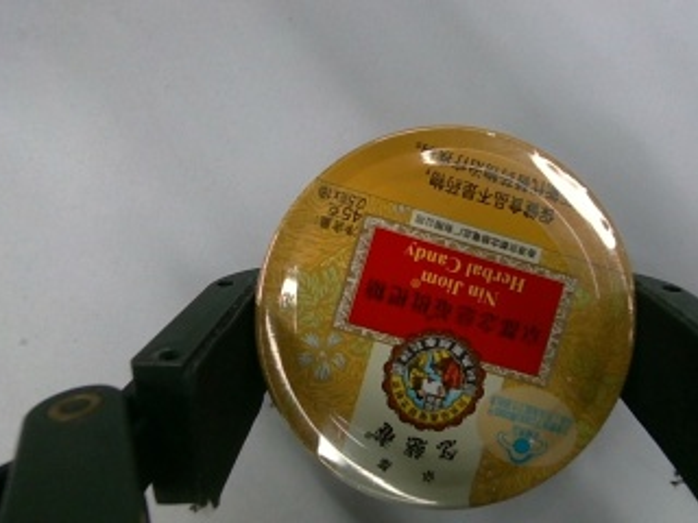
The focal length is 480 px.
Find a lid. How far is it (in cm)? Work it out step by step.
Position in the image: (446, 290)
Edge pixels: (258, 317), (633, 317)
Size in the image = 633 − 258 = 375 px
Physical size ≈ 6.4 cm
Distance = focal length × physical size / size in the image = 480 × 6.4 / 375 = 8.2 cm
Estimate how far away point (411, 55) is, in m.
0.108
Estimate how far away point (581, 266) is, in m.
0.087
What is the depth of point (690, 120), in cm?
11.4
